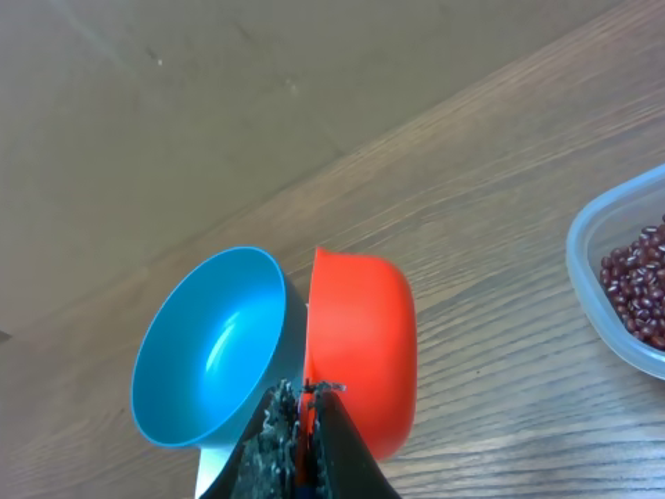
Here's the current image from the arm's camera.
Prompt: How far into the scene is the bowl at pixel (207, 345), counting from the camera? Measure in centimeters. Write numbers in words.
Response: forty-two centimetres

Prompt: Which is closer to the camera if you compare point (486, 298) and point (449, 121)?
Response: point (486, 298)

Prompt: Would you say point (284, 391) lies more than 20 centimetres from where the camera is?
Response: nope

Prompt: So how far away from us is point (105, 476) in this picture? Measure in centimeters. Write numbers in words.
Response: forty-nine centimetres

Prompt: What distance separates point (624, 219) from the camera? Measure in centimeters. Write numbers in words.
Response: twenty-seven centimetres

